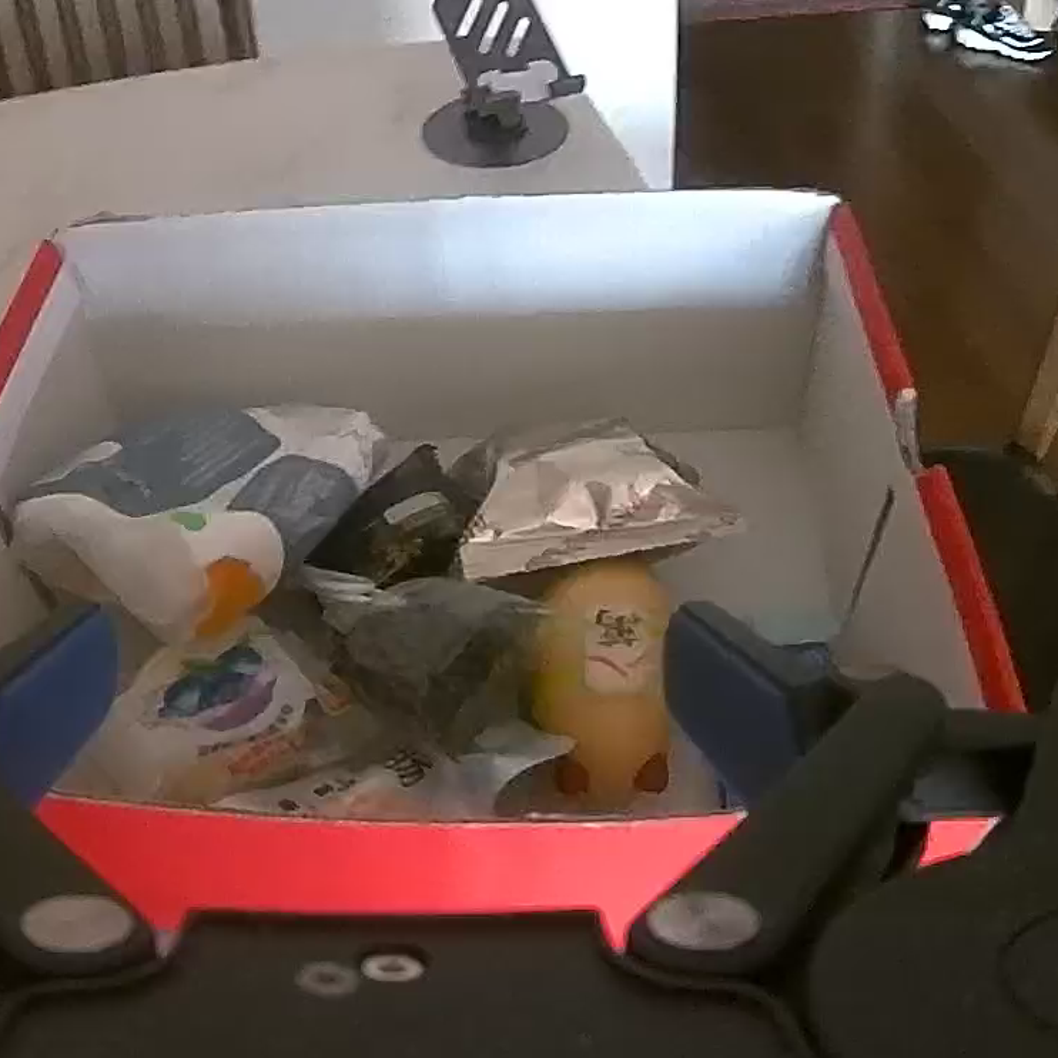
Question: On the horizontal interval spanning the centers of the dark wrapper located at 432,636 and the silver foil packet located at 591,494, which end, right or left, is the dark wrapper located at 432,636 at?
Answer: left

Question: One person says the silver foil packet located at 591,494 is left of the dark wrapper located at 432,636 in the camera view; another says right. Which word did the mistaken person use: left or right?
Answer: left

